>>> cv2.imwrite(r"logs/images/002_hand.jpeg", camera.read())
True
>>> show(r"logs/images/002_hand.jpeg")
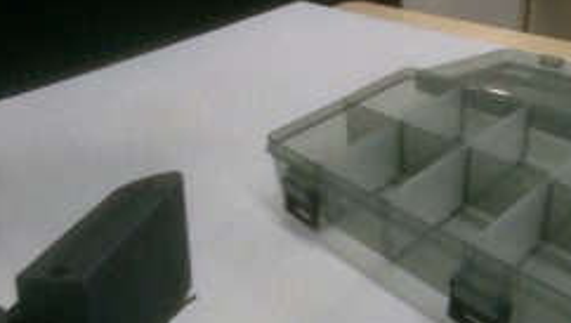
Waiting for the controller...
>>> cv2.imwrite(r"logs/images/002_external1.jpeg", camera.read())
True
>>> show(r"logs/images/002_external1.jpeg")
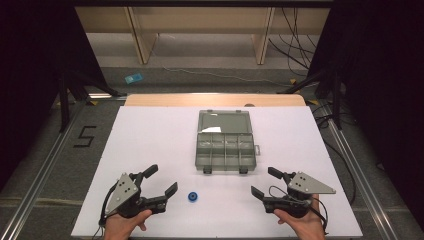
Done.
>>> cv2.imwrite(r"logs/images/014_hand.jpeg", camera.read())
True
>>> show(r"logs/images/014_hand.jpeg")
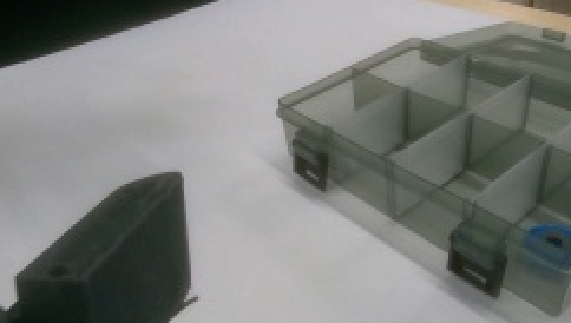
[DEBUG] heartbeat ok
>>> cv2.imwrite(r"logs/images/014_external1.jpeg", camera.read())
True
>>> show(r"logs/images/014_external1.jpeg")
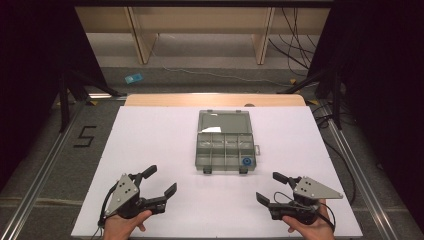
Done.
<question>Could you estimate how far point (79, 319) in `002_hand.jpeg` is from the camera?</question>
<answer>~6.4 cm.</answer>
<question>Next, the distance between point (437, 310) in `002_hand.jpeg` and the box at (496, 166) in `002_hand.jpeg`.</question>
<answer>~8.0 cm.</answer>
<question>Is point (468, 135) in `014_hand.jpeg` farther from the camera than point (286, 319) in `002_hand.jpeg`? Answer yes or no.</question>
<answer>Yes.</answer>
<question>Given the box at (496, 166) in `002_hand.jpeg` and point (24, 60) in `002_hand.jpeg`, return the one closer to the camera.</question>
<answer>The box at (496, 166) in `002_hand.jpeg`.</answer>
